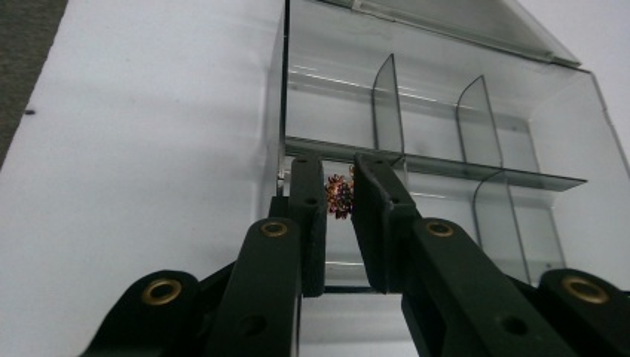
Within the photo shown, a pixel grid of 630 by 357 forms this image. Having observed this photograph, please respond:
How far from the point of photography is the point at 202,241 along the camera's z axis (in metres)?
0.14

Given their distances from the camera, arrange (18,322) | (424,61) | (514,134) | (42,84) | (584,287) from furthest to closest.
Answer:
(514,134) > (424,61) > (42,84) > (18,322) > (584,287)

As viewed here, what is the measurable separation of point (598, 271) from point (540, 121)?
3.80 inches

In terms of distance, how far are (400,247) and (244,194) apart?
0.287 feet

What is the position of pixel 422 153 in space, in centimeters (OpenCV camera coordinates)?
(6.2, -1.4, 18.7)

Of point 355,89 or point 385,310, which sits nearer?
point 385,310

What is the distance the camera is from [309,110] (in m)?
0.17

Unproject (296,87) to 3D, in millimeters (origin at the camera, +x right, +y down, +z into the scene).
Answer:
(-10, -50, 175)

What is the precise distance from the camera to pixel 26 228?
12.0 cm

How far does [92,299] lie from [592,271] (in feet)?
0.79

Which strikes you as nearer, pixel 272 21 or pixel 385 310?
pixel 385 310

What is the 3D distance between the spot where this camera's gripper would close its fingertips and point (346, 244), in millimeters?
48

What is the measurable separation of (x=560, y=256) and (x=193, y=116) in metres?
0.22

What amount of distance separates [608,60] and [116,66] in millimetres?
377

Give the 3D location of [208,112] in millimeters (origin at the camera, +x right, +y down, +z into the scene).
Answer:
(-52, -33, 158)

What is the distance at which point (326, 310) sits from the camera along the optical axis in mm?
142

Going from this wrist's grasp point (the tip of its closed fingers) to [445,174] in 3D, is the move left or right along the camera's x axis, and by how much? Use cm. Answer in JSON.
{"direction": "right", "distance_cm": 6.2}

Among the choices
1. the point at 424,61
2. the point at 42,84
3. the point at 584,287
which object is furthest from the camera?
the point at 424,61

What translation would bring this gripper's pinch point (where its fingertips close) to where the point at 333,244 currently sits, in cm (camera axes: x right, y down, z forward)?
(-0.1, 2.4, 3.9)

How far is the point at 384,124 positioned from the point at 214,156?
0.09 meters

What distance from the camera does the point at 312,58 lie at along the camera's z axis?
0.18m

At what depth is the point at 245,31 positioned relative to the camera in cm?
18.1

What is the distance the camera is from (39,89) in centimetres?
13.9

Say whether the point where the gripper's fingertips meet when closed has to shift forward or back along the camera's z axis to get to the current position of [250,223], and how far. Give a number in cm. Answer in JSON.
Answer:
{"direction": "forward", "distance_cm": 3.2}

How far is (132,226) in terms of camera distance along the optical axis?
131mm

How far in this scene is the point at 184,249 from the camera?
0.440ft
